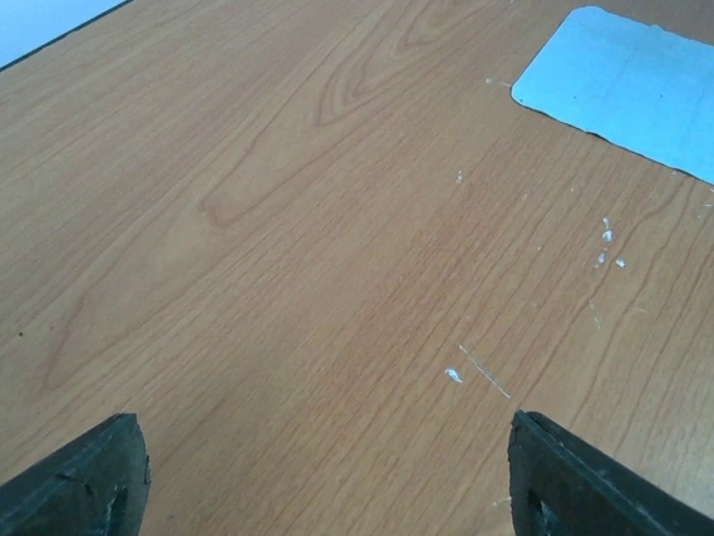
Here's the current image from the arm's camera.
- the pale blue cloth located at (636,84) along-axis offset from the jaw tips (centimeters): 26.4
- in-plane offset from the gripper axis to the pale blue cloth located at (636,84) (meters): 0.201 right; 0.046 up
